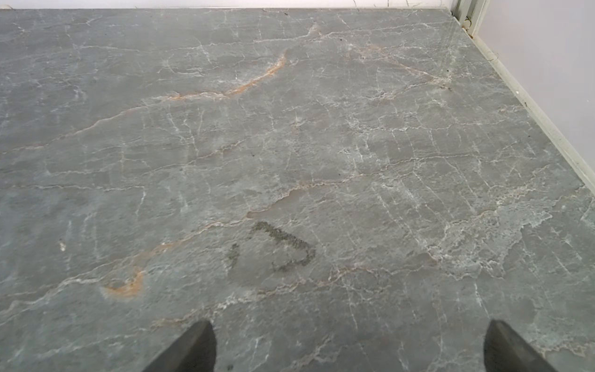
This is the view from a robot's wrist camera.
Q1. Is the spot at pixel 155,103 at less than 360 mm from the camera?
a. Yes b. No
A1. a

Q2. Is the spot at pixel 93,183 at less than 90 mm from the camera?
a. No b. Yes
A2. a

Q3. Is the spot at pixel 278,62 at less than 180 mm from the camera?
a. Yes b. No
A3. b

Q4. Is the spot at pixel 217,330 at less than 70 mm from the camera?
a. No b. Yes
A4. a

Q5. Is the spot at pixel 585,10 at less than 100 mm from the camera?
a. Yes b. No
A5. b

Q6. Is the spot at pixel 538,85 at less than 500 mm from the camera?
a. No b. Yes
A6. b

